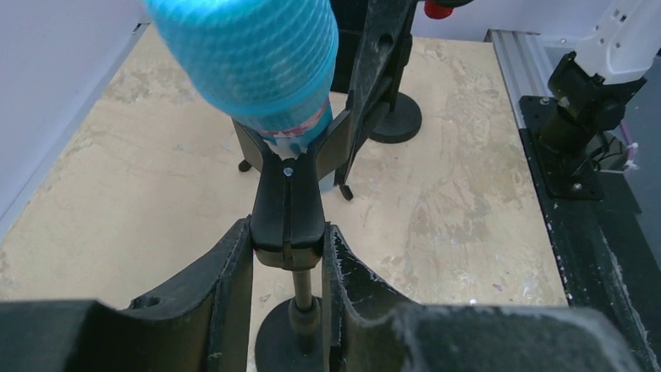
What distance lies between the mic near x=243, y=16 and the tips of the gripper? No need to be exact. Write numbers in words.
Ten centimetres.

